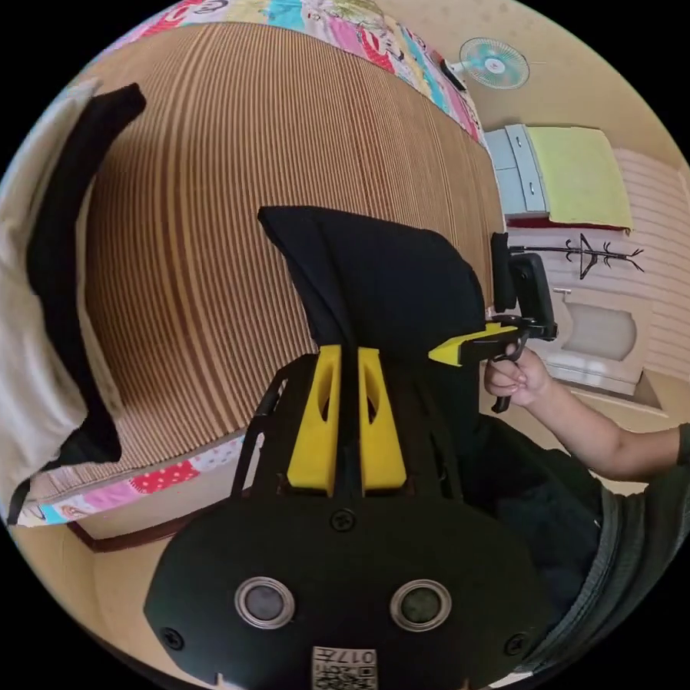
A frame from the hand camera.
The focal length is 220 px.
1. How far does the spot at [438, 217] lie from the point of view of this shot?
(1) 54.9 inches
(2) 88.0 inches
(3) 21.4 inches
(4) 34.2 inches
3
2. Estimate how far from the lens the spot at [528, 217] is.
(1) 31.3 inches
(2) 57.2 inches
2
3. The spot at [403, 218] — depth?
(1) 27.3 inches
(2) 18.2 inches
2
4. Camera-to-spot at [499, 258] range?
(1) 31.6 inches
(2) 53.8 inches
1
